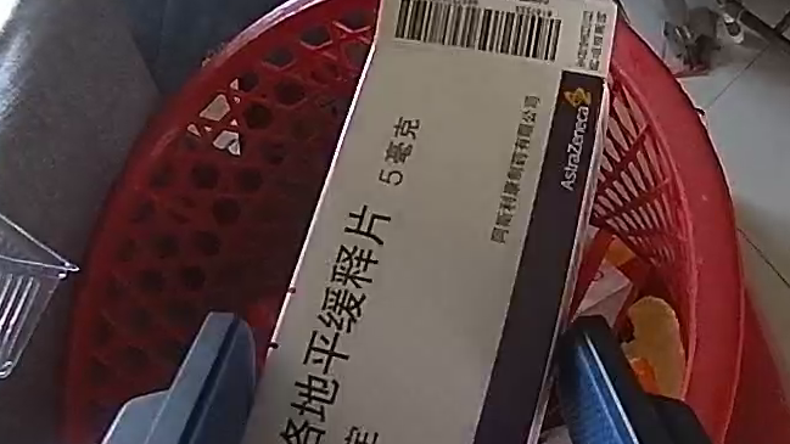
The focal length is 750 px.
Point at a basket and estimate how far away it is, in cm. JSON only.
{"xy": [203, 223], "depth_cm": 29.6}
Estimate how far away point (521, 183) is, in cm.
12.6
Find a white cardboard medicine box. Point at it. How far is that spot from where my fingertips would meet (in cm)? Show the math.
Where the fingertips would meet: pixel (402, 339), depth ≈ 12.9 cm
White cardboard medicine box: pixel (393, 426), depth ≈ 11.1 cm
Forward = object depth − fingertip depth = 11.1 − 12.9 = -1.8 cm
Right of the fingertips ≈ -0.1 cm
Down from the fingertips ≈ 0.9 cm
Total distance = √(forward² + right² + down²) = √((-1.8)² + (-0.1)² + 0.9²) = 2.0 cm
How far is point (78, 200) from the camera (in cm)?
27.2
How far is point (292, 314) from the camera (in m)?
0.12
